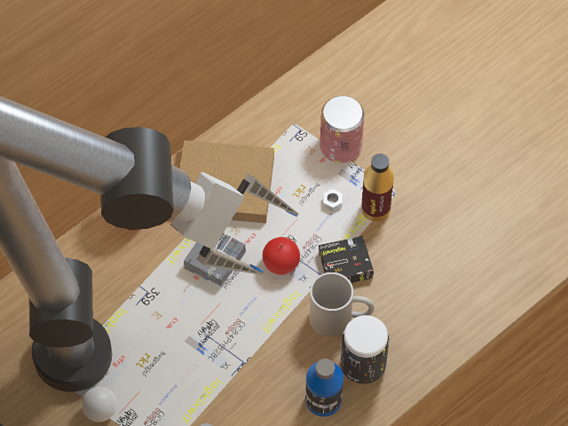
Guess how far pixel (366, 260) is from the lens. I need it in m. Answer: 3.09
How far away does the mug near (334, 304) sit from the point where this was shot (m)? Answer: 3.08
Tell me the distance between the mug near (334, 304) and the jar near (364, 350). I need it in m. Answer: 0.18
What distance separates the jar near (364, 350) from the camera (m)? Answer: 2.91
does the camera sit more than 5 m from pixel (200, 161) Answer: no
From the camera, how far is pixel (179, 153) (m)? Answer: 3.23
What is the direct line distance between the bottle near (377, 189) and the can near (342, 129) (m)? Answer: 0.13
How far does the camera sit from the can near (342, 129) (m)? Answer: 3.12
